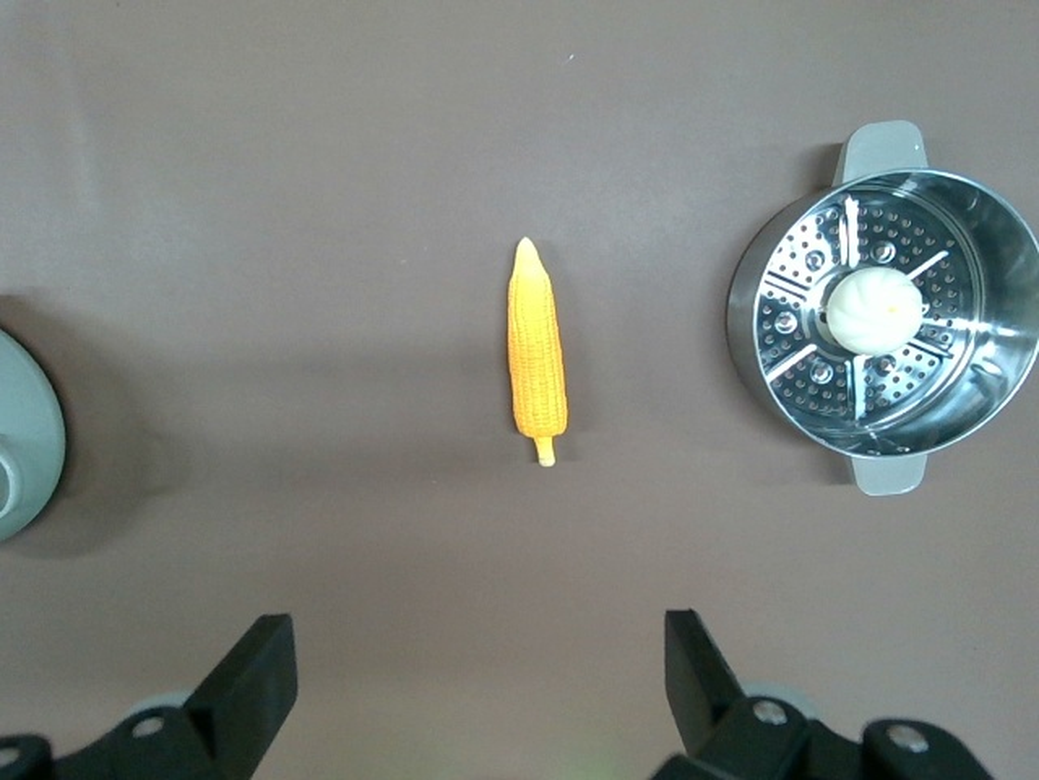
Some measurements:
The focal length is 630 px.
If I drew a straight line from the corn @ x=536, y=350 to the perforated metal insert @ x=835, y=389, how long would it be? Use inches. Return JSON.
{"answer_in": 11.2}
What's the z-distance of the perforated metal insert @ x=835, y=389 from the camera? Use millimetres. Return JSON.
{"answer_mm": 586}
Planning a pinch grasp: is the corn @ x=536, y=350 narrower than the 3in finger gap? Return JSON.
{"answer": true}
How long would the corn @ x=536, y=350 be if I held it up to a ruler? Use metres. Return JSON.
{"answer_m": 0.210}
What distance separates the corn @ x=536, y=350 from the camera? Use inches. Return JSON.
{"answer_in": 21.9}
